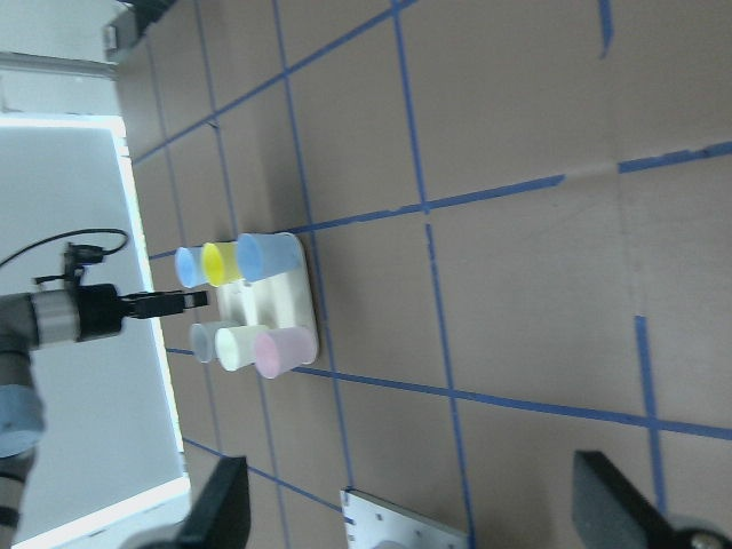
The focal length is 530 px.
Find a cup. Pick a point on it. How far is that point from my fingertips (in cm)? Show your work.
Where the fingertips would meet: pixel (407, 466), depth: about 16.0 cm
Cup: pixel (265, 256), depth: about 81.3 cm
Ahead = object depth - fingertip depth = 81.3 - 16.0 = 65.3 cm
Right of the fingertips: about -16.8 cm
Down from the fingertips: about -8.5 cm
Distance = sqrt(ahead^2 + right^2 + down^2) = sqrt(65.3^2 + (-16.8)^2 + (-8.5)^2) = 68.0 cm
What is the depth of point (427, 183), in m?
0.654
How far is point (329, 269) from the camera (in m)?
0.826
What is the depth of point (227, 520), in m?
0.124
